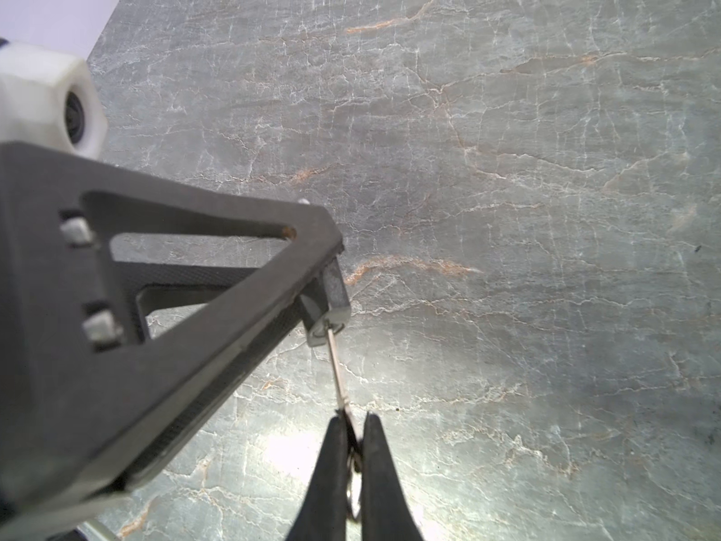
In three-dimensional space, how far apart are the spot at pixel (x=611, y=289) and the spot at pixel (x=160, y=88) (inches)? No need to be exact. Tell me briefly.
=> Looks like 21 inches.
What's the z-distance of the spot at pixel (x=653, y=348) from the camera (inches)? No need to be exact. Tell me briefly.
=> About 8 inches from the camera.
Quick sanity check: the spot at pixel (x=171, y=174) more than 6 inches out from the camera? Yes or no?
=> yes
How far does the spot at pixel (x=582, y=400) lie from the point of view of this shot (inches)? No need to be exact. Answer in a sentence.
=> I'd say 8 inches.
